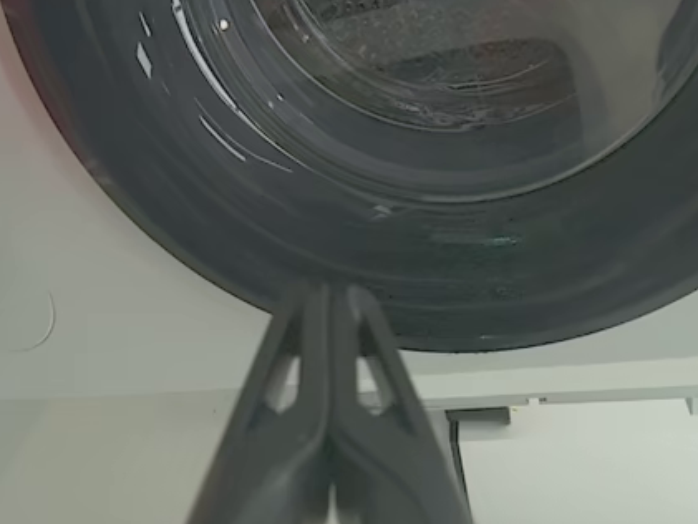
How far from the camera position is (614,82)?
0.463 m

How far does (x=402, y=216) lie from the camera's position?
0.498 m

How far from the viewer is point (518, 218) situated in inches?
19.36

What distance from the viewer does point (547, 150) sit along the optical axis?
487mm

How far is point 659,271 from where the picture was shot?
46.9 cm

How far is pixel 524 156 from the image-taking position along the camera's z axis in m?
0.490

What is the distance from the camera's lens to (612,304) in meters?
0.476
